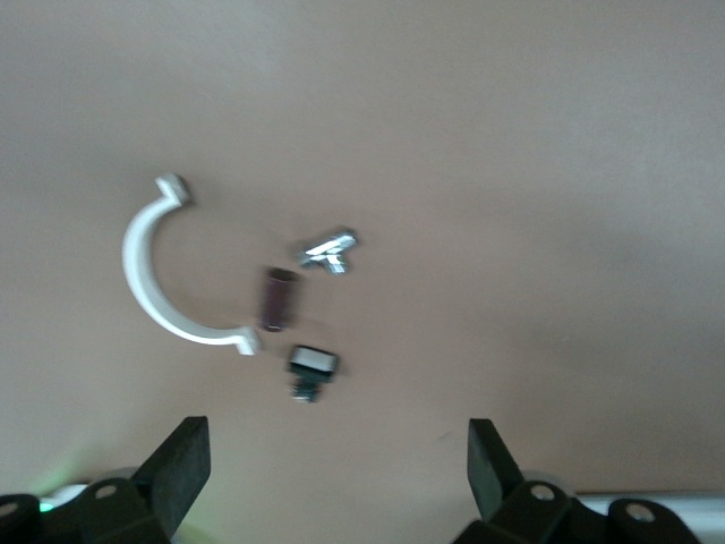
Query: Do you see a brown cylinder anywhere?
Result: Yes.
